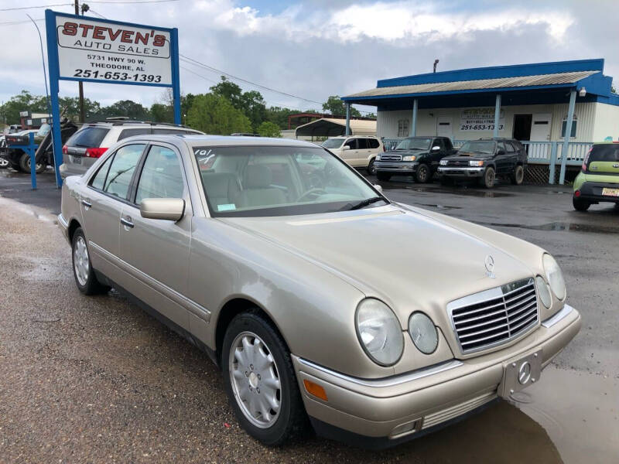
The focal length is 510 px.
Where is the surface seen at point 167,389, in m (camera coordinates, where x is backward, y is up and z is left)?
(-3.20, -0.99, 0.89)

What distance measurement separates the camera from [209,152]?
3.48m

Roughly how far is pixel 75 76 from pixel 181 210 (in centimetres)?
1277

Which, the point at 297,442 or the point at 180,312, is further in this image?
the point at 180,312

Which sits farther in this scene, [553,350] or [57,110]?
[57,110]

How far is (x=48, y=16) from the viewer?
13.2 metres

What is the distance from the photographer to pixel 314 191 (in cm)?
369

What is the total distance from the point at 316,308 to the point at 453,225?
1619 mm

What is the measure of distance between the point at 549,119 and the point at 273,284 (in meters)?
24.6

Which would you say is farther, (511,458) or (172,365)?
(172,365)

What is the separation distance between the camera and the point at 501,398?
7.89 ft

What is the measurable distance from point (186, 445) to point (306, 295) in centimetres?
109

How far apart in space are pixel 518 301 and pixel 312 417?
46.7 inches

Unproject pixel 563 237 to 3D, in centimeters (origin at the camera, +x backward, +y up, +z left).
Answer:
(-818, -9, -407)

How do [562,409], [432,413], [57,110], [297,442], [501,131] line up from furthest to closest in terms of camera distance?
[501,131] → [57,110] → [562,409] → [297,442] → [432,413]

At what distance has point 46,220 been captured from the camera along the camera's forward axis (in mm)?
9297

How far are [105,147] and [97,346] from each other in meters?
7.32

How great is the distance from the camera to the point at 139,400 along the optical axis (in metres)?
3.06

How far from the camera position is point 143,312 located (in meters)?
4.53

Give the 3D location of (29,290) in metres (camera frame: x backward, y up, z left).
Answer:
(-5.10, -0.58, 2.79)

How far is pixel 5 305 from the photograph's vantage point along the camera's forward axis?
4.64 meters

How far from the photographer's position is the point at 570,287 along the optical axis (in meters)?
5.34

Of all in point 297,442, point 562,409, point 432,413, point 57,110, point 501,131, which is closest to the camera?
point 432,413
